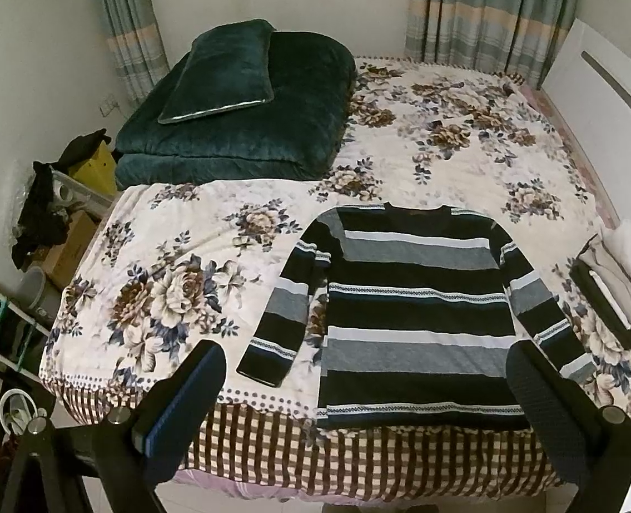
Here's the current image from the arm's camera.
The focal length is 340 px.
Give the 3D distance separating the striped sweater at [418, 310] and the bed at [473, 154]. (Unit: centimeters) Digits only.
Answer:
61.0
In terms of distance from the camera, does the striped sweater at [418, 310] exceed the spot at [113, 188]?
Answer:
No
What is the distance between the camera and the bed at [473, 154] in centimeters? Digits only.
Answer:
100.8
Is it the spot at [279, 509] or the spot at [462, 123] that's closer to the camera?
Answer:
spot at [279, 509]
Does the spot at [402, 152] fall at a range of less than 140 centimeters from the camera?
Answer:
Yes
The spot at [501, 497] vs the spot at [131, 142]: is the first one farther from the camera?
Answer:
No
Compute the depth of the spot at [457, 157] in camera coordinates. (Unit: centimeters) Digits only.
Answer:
100.7
